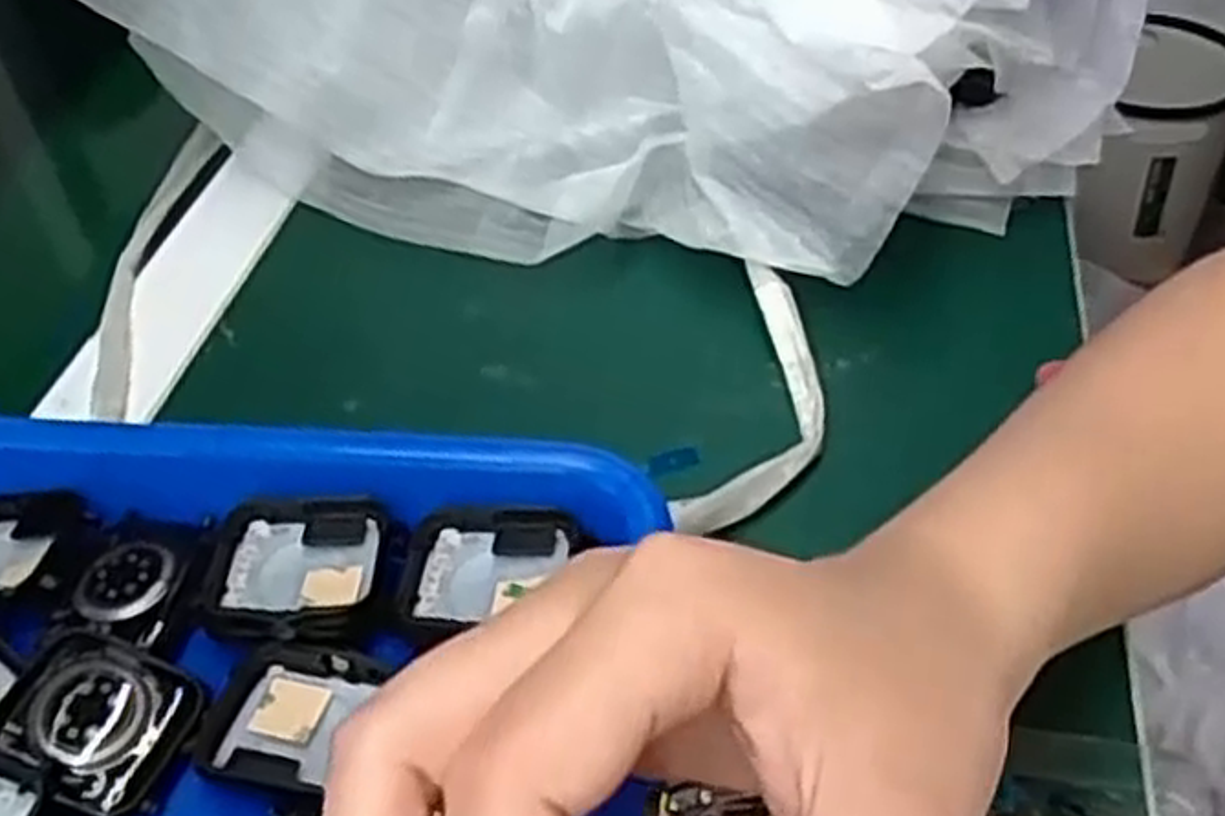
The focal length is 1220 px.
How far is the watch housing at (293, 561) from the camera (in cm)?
30.3
